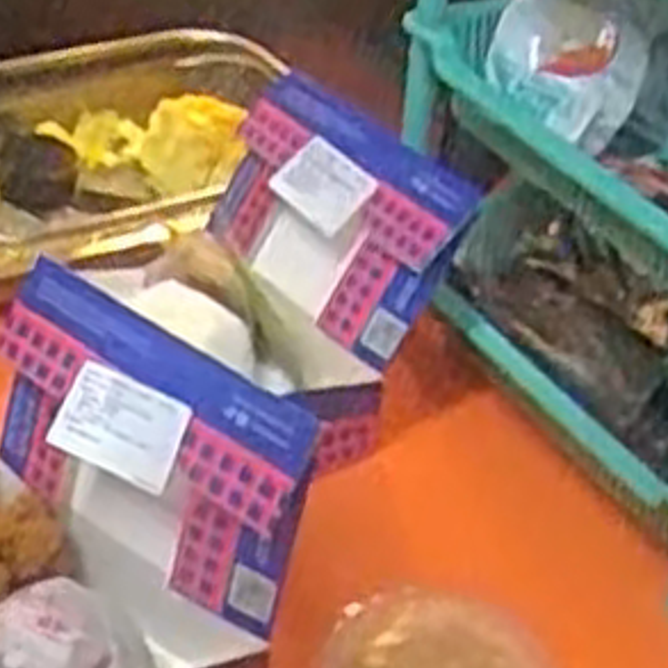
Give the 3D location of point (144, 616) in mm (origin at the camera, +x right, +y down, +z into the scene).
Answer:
(-88, 131, 731)

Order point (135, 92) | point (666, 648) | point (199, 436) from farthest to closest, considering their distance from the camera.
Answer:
1. point (135, 92)
2. point (666, 648)
3. point (199, 436)

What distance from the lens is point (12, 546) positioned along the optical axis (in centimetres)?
71.4

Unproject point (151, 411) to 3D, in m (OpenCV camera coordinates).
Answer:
(-0.078, 0.033, 0.671)

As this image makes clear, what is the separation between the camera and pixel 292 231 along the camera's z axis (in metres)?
0.905

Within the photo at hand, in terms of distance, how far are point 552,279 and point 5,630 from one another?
397 millimetres

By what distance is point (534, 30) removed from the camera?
34.44 inches

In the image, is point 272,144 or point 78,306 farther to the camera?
point 272,144

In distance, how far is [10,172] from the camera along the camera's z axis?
3.554ft

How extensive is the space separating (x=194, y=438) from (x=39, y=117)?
0.512m

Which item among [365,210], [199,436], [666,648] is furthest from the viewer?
[365,210]

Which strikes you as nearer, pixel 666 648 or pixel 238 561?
pixel 238 561

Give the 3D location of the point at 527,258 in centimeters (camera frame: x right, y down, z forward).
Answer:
(11.3, -4.4, 93.0)

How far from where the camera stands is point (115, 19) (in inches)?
43.46

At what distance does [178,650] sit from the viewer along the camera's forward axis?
72.6 cm

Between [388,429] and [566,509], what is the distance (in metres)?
0.102

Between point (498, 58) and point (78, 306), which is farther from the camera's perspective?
point (498, 58)

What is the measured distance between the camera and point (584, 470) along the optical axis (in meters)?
0.838

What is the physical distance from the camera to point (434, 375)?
900 millimetres

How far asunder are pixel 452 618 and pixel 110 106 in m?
0.602

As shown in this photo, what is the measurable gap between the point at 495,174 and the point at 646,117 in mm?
87

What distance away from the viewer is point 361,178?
864 mm

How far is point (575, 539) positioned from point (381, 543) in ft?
0.332
